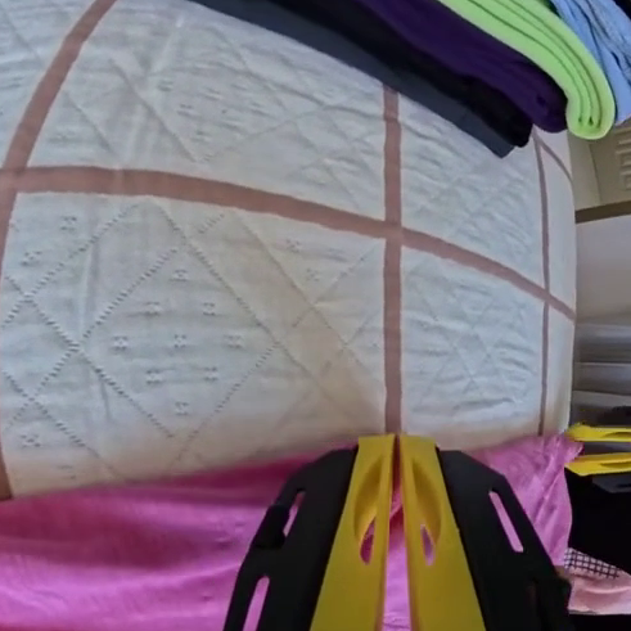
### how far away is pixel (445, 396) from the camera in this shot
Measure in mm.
approx. 240 mm

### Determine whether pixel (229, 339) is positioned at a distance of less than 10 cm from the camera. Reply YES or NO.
NO

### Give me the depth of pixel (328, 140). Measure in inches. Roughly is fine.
approx. 9 in

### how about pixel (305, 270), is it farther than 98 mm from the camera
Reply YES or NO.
YES

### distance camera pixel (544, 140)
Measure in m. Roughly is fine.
approx. 0.38 m

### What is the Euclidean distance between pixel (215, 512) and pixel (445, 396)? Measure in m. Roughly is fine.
approx. 0.17 m

